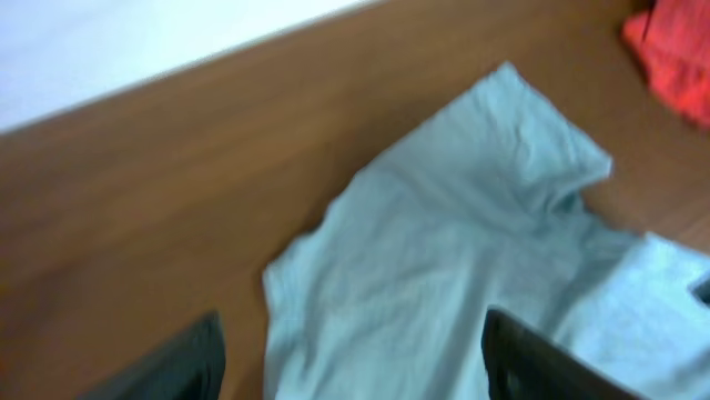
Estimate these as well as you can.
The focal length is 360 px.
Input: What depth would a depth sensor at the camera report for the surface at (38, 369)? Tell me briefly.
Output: Around 10 inches.
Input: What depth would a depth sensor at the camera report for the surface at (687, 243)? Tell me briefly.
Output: Around 14 inches.
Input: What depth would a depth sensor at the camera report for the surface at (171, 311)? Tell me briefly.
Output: Around 11 inches.
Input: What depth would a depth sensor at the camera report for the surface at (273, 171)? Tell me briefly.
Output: Around 13 inches.
